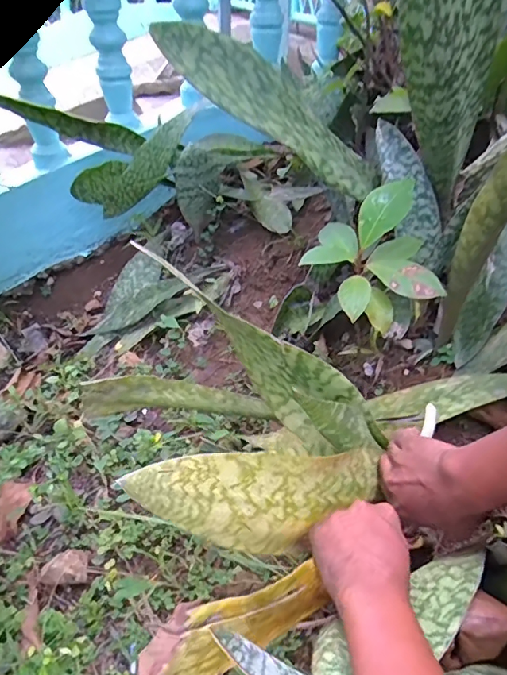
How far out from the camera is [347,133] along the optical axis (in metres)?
0.981

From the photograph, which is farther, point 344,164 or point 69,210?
point 69,210

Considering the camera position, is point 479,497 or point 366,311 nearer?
point 479,497

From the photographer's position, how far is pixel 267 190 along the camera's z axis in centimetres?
107.0

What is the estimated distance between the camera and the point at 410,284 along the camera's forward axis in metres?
0.559

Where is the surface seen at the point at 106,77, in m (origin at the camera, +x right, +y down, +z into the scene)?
(-0.328, -0.582, 1.082)

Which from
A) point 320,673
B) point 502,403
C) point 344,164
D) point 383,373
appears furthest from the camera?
point 383,373

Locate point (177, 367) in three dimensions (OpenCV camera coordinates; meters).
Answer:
(-0.149, 0.058, 0.955)

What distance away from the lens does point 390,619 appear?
30.4 cm

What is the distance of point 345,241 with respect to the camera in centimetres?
62.6

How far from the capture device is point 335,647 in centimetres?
33.2

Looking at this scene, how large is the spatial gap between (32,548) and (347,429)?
1.833ft

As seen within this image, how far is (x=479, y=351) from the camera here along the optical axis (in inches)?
25.22

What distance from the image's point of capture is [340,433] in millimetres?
464

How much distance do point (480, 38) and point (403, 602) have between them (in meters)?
0.520

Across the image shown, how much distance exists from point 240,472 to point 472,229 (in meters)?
0.368

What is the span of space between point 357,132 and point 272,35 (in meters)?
0.394

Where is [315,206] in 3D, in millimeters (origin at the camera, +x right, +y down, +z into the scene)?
(134, -282, 1048)

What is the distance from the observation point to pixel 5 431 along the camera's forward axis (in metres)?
0.919

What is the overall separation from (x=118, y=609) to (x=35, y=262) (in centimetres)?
86.8

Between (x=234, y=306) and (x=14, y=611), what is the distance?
626 millimetres

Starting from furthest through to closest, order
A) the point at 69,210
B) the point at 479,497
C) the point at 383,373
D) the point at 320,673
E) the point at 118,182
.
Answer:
1. the point at 69,210
2. the point at 118,182
3. the point at 383,373
4. the point at 479,497
5. the point at 320,673

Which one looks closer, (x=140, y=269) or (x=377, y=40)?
(x=377, y=40)
